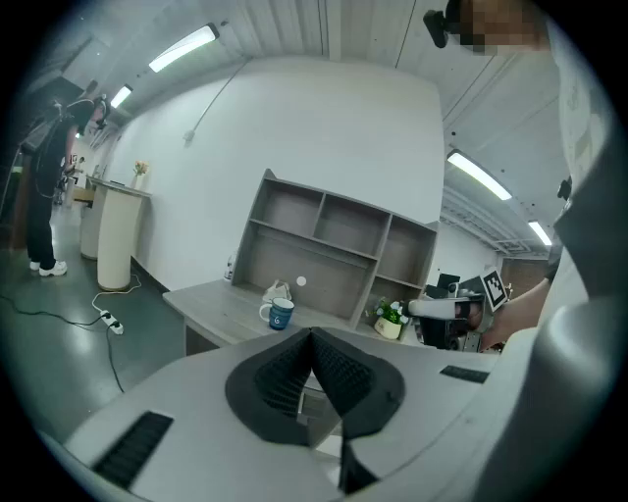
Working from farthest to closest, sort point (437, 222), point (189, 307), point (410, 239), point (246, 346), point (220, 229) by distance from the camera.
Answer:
point (220, 229) → point (410, 239) → point (437, 222) → point (189, 307) → point (246, 346)

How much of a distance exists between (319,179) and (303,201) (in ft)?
0.520

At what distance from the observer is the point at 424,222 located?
742 millimetres

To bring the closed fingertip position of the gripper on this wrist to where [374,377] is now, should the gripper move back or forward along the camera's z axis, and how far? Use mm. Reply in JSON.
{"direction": "back", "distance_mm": 68}

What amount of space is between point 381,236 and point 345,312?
441mm

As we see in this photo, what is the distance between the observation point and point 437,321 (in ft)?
0.646

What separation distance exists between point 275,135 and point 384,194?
2.608 ft

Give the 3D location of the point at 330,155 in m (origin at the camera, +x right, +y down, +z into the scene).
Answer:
(0.085, -0.571, 0.787)

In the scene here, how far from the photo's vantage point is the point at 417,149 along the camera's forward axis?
74.2 centimetres

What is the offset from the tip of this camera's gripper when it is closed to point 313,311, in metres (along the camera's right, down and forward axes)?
(-0.020, 0.259, 0.622)

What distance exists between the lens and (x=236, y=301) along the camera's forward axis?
0.556 meters

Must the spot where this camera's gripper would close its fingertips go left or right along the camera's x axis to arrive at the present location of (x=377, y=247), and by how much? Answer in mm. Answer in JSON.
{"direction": "right", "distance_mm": 286}

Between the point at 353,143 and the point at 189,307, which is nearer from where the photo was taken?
the point at 189,307

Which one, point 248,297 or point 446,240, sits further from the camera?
point 446,240

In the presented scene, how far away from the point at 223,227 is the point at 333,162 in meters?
0.783

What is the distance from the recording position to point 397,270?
29.66 inches

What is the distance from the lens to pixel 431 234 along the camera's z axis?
0.640m

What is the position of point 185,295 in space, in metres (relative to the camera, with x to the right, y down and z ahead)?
(-0.476, 0.164, 0.428)

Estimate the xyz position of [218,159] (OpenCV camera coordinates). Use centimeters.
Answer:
(-70.2, -66.4, 85.1)

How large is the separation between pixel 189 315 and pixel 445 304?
2.012ft

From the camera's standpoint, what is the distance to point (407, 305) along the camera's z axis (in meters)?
0.202

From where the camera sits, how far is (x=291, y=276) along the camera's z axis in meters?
0.789

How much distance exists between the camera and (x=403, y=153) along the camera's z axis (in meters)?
0.750

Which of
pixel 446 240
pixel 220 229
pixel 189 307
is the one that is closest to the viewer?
pixel 189 307

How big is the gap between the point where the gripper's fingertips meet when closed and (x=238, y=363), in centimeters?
7.1

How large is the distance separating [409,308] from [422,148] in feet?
3.606

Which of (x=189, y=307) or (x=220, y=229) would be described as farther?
(x=220, y=229)
